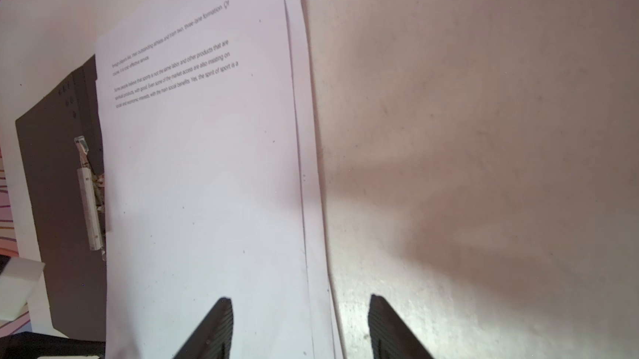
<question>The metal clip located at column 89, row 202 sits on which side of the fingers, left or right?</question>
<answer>Left.</answer>
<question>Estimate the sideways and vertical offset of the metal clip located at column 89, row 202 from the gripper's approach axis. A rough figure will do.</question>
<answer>Left by 19 centimetres / down by 4 centimetres.</answer>
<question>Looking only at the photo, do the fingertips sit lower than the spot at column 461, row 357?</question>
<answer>No.</answer>
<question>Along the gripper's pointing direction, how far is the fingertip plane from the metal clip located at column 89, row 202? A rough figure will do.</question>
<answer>Approximately 13 centimetres.</answer>
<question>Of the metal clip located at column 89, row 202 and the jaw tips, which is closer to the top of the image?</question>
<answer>The metal clip located at column 89, row 202.</answer>
